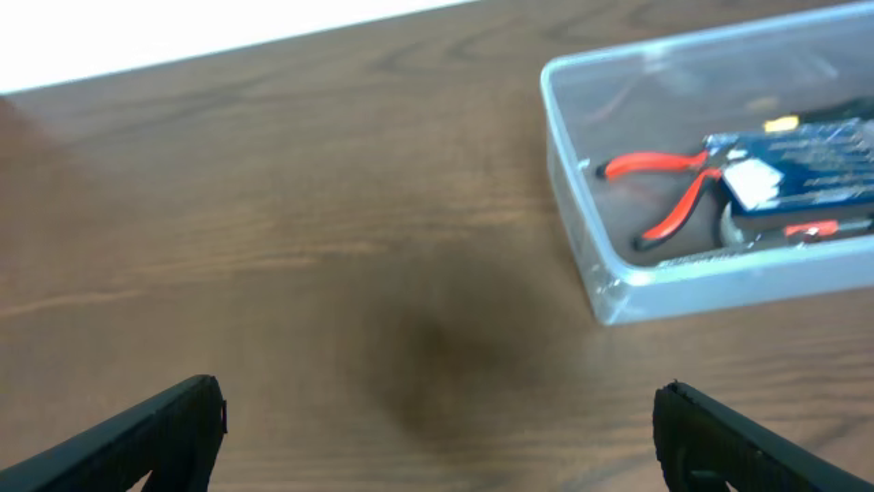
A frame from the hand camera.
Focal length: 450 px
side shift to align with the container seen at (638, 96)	right 157 millimeters
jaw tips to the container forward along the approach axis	297 millimeters
